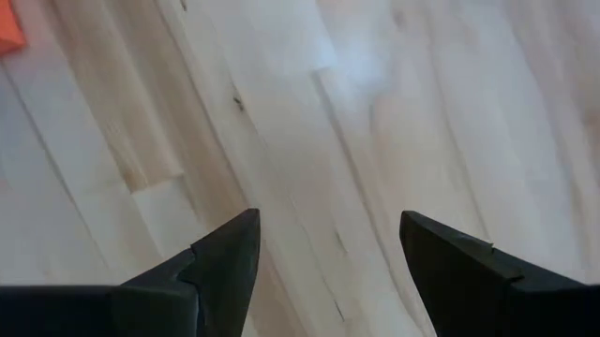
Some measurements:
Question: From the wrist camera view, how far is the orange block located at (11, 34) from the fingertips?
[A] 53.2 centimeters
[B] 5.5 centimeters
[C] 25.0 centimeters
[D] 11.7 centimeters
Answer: C

